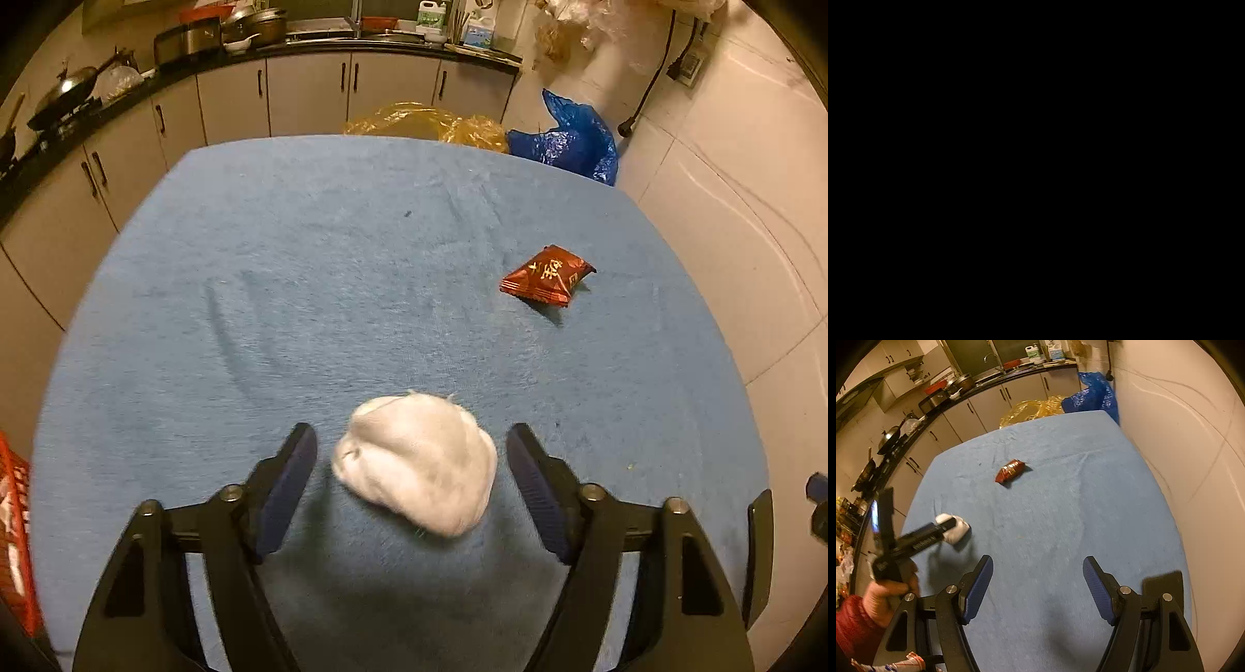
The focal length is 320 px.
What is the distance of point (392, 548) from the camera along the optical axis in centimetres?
12.7

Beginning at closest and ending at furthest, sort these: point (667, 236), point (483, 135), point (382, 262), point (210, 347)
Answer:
point (210, 347) < point (382, 262) < point (667, 236) < point (483, 135)

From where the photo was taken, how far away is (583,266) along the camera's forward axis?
22.2 centimetres

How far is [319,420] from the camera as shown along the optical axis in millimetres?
155

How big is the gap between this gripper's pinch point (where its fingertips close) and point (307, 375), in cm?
7.0

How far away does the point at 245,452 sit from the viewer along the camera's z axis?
0.454 feet

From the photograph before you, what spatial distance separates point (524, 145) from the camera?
23.43 inches

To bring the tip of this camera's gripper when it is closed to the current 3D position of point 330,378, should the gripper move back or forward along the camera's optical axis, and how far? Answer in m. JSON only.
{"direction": "forward", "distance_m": 0.038}

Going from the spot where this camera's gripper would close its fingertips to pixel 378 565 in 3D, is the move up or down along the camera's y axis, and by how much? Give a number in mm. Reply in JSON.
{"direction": "down", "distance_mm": 68}

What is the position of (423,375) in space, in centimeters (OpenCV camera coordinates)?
(0.6, 1.8, 17.9)

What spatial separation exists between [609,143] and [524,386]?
0.73 m

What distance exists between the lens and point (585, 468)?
16.1 centimetres

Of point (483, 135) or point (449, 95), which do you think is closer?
point (483, 135)

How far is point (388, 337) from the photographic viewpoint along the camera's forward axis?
190mm

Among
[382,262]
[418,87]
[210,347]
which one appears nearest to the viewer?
[210,347]

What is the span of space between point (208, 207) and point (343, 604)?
1.044 feet

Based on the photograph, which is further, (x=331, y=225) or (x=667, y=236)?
(x=667, y=236)

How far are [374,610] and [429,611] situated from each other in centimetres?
2.6

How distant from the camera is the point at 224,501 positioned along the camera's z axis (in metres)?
0.07

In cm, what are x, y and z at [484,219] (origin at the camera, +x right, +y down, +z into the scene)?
(6.5, -11.4, 27.4)

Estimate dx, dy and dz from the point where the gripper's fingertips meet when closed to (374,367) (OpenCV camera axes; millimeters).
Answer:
(-21, -22, 46)

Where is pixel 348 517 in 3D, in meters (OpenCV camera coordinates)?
(-0.030, 0.081, 0.132)

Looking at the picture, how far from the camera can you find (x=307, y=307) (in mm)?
191

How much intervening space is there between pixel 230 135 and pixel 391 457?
1.62 meters

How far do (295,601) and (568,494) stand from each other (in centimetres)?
12.8

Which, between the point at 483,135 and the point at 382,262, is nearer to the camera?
the point at 382,262

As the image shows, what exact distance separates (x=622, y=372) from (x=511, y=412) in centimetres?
10.8
